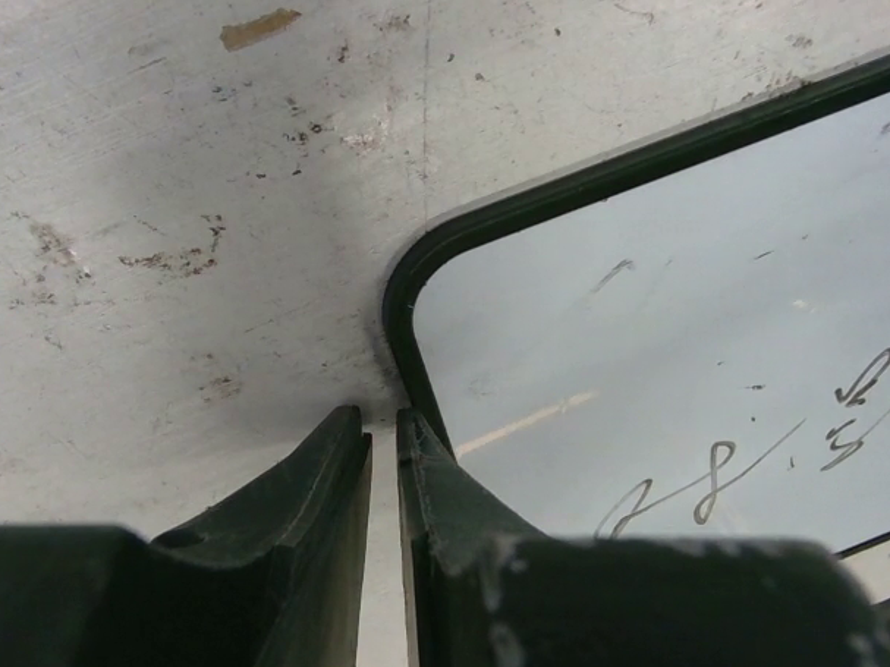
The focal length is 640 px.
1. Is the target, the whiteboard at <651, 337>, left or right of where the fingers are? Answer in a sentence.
To grasp the whiteboard at <651, 337>, the jaws have to slide right.
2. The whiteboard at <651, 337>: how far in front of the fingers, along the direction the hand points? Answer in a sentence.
In the gripper's forward direction, the gap from the tips to the whiteboard at <651, 337> measures 19 mm.
